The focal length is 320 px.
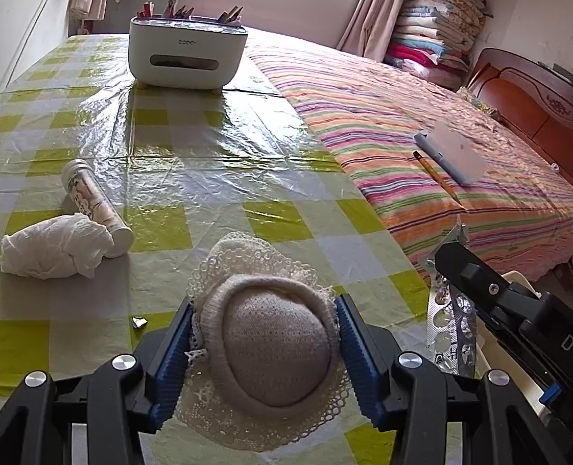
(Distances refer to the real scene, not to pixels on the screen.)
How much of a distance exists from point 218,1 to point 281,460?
2.818 metres

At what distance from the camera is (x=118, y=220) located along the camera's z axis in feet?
0.680

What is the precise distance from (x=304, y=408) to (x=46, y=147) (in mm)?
376

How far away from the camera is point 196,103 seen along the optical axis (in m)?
0.459

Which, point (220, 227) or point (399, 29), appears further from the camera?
point (399, 29)

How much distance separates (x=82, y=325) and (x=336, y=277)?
20.4 centimetres

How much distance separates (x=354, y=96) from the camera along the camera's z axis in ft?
2.457

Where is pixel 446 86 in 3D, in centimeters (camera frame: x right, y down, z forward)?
(140.6, -124.3, 224.7)

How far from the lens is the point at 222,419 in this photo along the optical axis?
91 millimetres

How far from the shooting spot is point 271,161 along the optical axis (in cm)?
38.4

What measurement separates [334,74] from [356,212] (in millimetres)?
703

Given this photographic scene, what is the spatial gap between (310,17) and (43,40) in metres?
2.310

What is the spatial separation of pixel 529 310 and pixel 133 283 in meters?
0.236

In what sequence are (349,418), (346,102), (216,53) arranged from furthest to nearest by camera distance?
(346,102) > (216,53) > (349,418)

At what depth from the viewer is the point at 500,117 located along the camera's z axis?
179.3cm

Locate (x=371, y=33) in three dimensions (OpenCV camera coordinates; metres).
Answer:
(0.808, -1.815, 2.394)

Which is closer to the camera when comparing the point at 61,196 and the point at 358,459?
the point at 358,459

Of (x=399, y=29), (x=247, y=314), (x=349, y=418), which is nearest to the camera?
(x=247, y=314)

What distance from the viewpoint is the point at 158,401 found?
0.218 ft

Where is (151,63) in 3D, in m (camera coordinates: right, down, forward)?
(-0.214, -0.273, 0.419)

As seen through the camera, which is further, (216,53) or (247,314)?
(216,53)

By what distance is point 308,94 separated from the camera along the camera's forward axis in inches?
25.84

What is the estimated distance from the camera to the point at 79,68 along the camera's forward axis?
0.477 m
